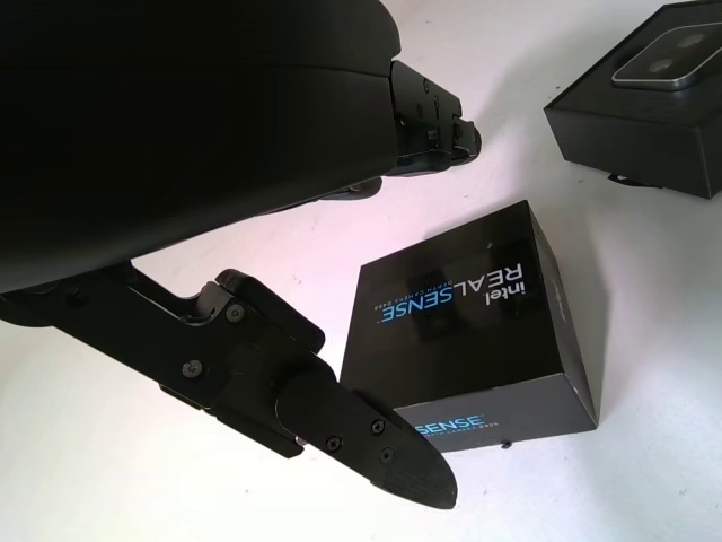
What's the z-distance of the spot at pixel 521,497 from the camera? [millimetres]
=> About 152 millimetres.
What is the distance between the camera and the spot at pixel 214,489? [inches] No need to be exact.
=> Around 9 inches.
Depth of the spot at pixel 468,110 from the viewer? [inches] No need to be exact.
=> Looks like 12 inches.
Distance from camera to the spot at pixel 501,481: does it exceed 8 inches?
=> No
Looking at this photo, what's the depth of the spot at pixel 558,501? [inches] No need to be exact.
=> Depth: 6 inches.
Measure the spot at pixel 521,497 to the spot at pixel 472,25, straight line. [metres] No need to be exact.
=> Around 0.34 metres, point to point.
